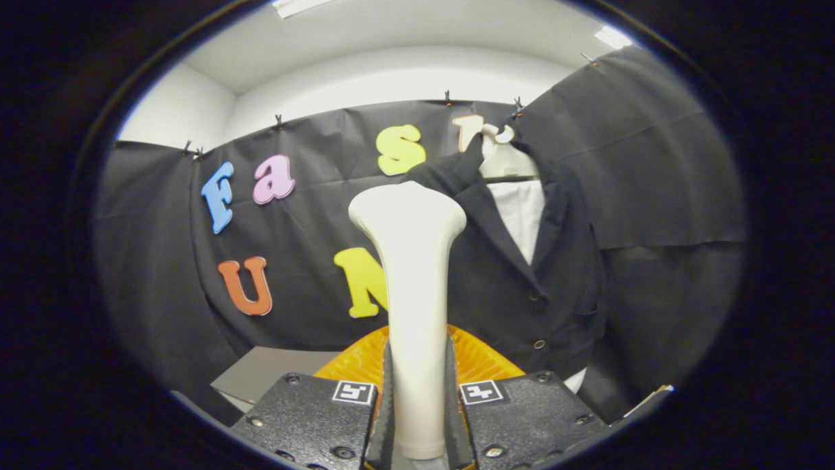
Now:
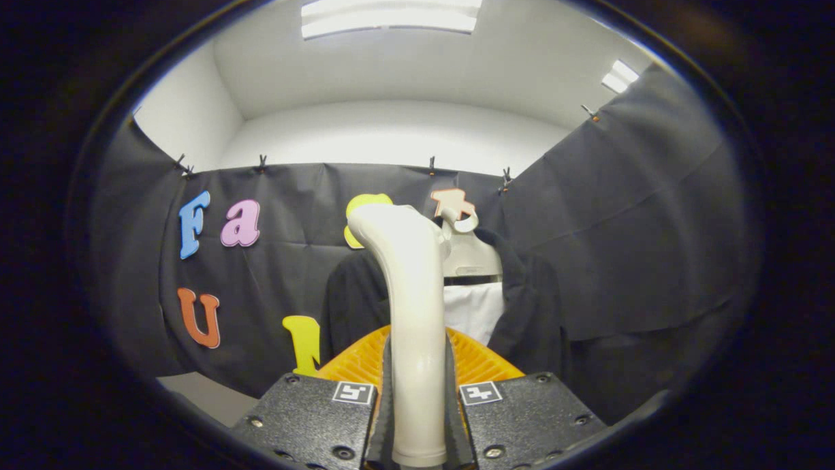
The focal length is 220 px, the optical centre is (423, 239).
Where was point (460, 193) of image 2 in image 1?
[479, 118]
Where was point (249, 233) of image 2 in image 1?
[283, 184]
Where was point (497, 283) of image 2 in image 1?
[536, 181]
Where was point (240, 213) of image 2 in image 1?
[268, 170]
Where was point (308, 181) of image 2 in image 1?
[332, 125]
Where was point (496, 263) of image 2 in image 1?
[532, 166]
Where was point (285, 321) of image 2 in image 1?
[336, 258]
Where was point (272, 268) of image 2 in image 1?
[315, 210]
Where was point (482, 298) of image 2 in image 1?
[527, 192]
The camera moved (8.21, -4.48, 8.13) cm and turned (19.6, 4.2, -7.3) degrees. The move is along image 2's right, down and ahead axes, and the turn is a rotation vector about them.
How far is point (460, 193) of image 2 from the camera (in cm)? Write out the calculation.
Same point in image 1: (479, 118)
Lens distortion: too large to triangulate
Depth by eye ≈ 94.3 cm
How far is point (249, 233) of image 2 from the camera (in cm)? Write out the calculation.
Same point in image 1: (283, 184)
Lens distortion: too large to triangulate
Depth by eye ≈ 63.6 cm
